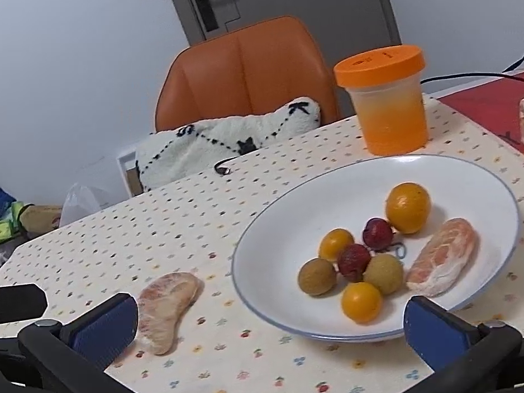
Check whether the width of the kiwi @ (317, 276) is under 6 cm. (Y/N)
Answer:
Y
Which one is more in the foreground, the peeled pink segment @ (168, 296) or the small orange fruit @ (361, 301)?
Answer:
small orange fruit
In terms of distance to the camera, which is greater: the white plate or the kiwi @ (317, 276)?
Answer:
white plate
